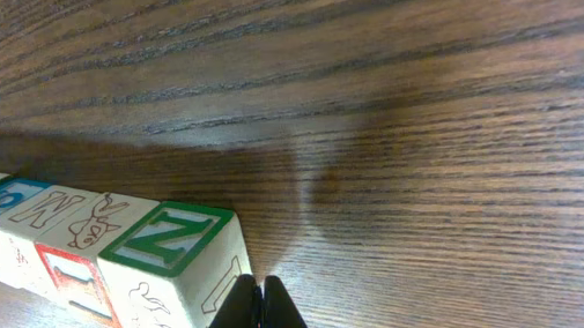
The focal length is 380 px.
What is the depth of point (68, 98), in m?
0.13
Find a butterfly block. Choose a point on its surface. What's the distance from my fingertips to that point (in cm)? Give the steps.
Where the fingertips would meet: pixel (256, 293), depth: about 9.5 cm
Butterfly block: pixel (174, 262), depth: about 9.5 cm
Ahead = object depth - fingertip depth = 9.5 - 9.5 = 0.0 cm
Right of the fingertips: about -2.1 cm
Down from the fingertips: about -0.8 cm
Straight-line distance = sqrt(ahead^2 + right^2 + down^2) = sqrt(0.0^2 + (-2.1)^2 + (-0.8)^2) = 2.2 cm
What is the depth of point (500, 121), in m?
0.07
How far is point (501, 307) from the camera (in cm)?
8.4
